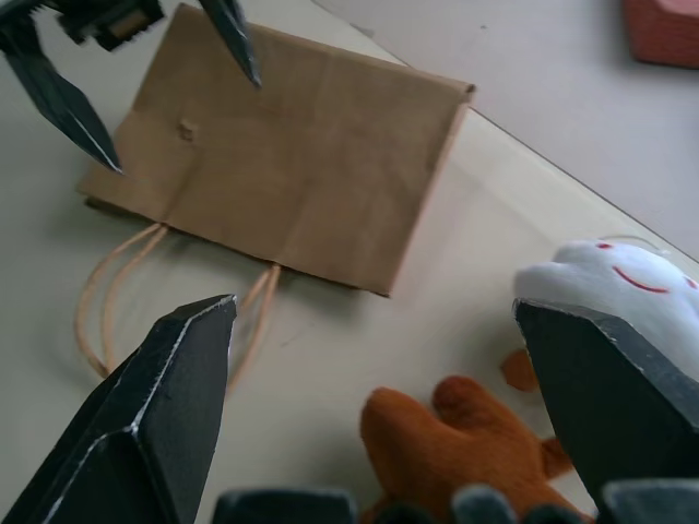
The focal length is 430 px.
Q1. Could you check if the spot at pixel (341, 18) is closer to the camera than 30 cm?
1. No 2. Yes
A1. 1.

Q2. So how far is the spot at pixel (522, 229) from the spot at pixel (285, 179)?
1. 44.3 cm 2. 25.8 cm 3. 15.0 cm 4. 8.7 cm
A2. 3.

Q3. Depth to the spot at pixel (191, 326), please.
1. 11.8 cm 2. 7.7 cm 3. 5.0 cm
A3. 2.

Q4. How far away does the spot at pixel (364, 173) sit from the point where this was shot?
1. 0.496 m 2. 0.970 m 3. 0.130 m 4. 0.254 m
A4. 4.

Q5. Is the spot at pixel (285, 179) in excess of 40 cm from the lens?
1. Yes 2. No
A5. 2.

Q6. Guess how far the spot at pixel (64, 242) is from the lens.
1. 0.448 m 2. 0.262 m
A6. 2.

